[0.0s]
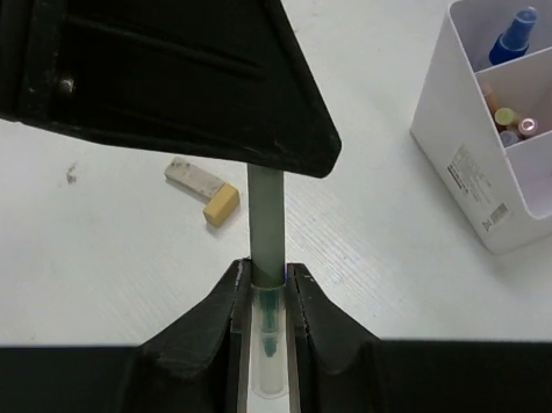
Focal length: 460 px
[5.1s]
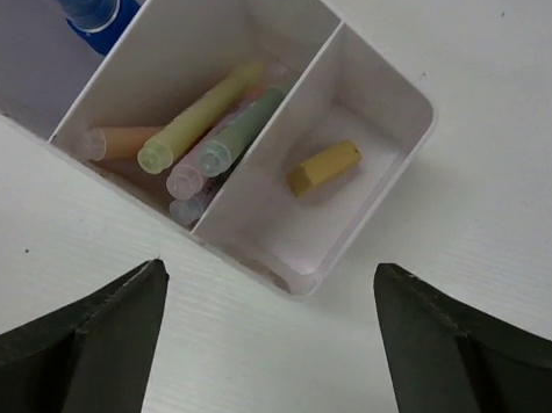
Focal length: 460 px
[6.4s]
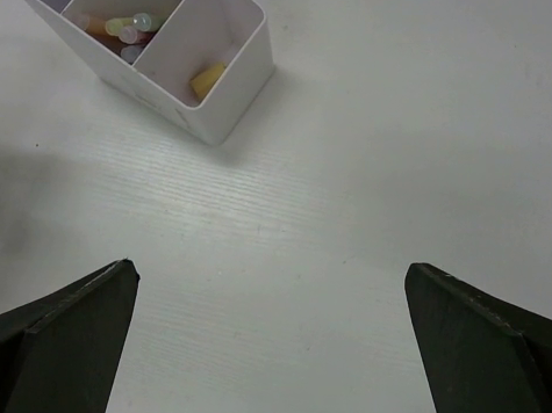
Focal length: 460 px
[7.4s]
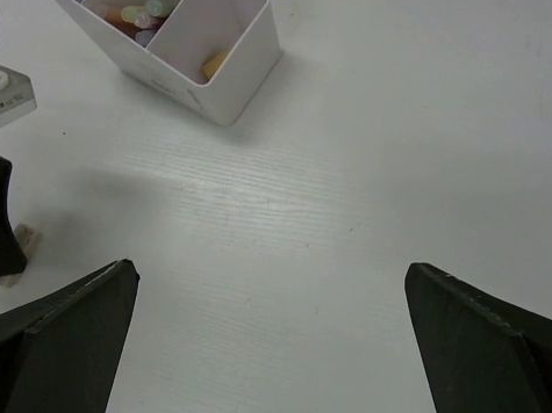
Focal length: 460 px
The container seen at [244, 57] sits 359 millimeters from the camera.
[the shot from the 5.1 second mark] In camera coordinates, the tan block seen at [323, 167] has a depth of 224 millimeters.
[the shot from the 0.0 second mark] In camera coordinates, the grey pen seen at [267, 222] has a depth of 143 millimeters.
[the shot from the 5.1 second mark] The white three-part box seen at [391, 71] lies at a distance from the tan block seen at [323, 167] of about 65 millimeters.
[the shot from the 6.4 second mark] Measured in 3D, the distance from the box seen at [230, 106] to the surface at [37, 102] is 191 millimeters.
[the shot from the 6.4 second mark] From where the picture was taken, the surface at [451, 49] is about 382 millimeters away.
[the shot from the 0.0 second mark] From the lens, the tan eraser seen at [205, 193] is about 390 millimeters away.
